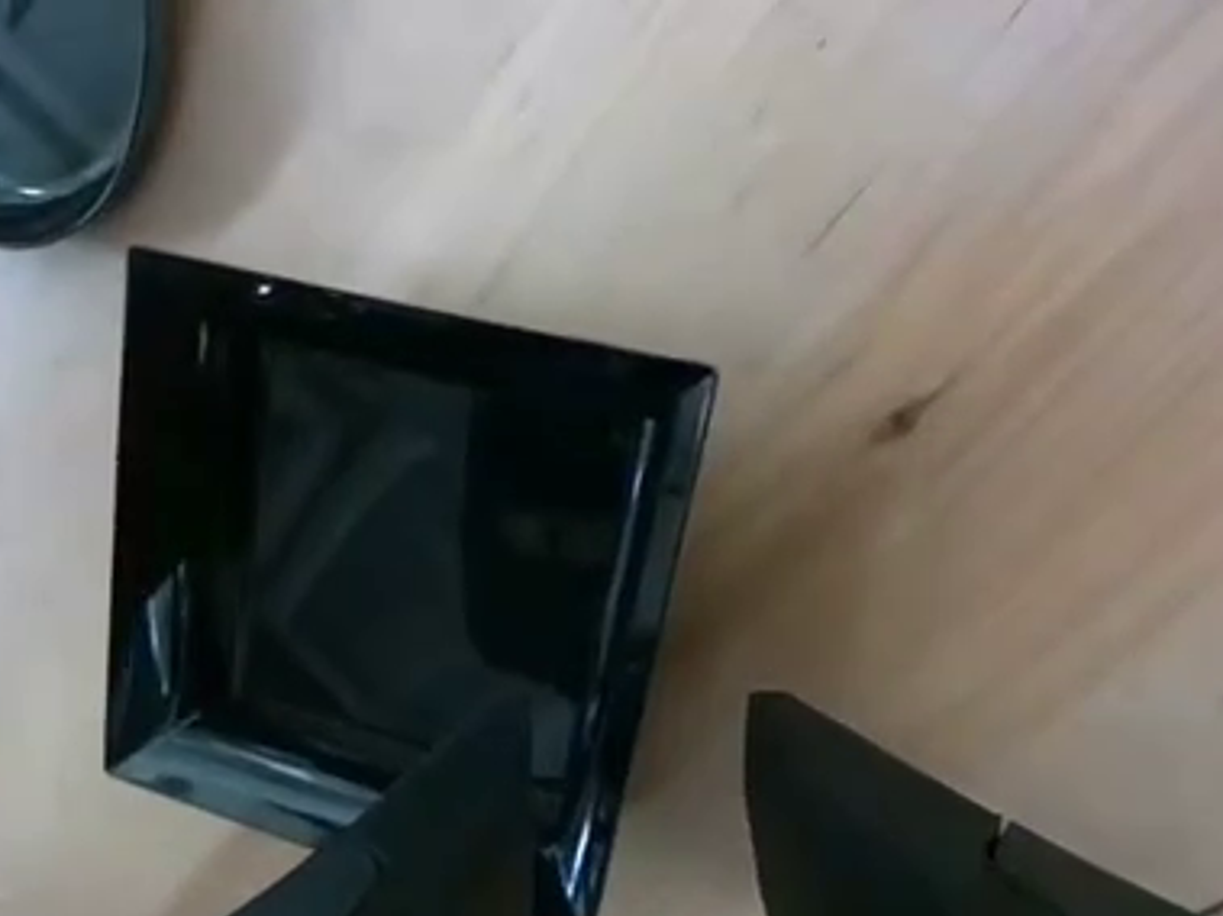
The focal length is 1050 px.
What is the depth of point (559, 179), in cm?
10.8
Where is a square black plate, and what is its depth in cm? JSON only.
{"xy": [408, 475], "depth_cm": 11.5}
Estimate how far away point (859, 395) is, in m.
0.104
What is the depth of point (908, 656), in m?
0.110
